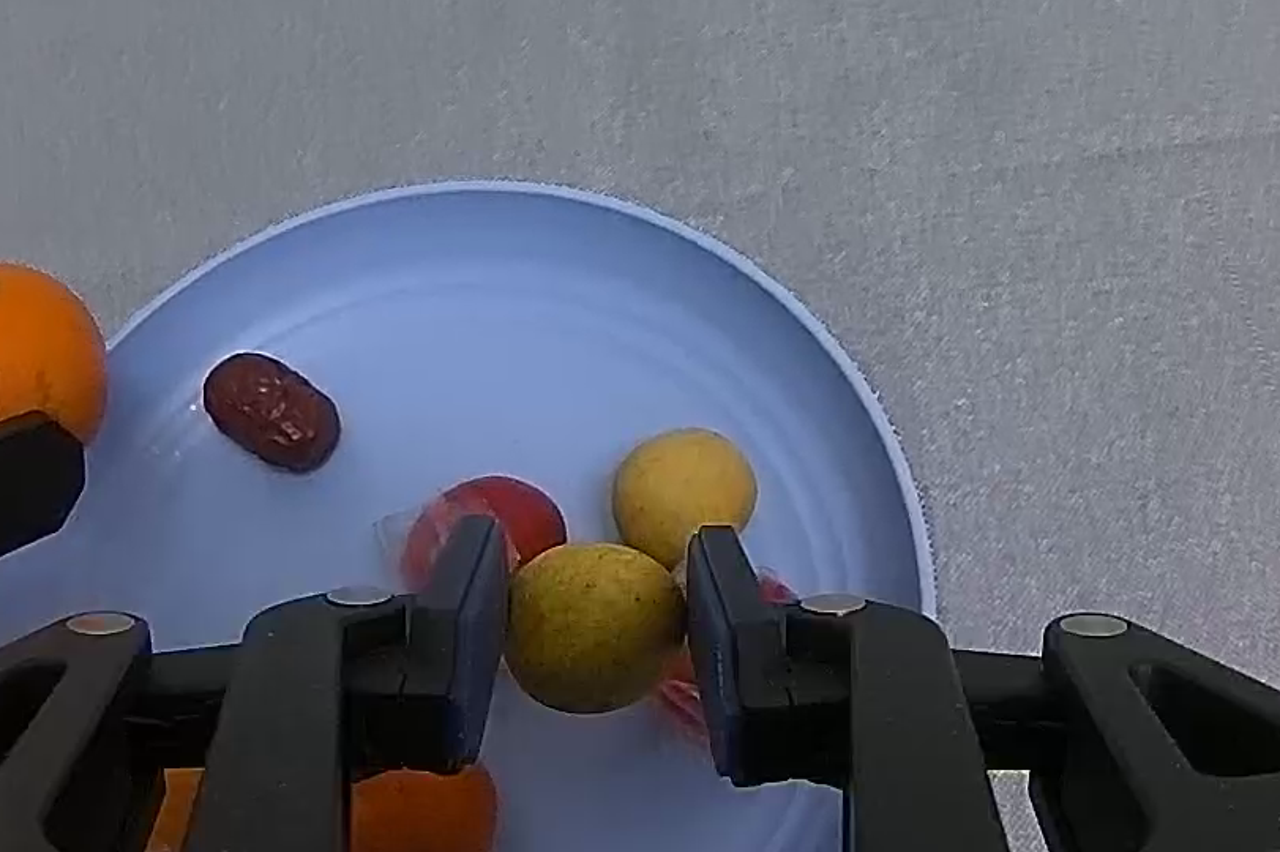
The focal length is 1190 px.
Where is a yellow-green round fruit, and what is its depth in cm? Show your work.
Pixel: (595, 614)
Edge pixels: (591, 711), (598, 544)
Size in the image = √((598 - 591)² + (711 - 544)²) = 167 px
True size ≈ 1.9 cm
Distance = focal length × true size / size in the image = 1190 × 1.9 / 167 = 13.5 cm
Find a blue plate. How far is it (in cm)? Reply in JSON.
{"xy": [482, 330], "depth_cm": 26.4}
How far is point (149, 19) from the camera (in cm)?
36.1
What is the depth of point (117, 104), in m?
0.340
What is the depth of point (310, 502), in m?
0.251
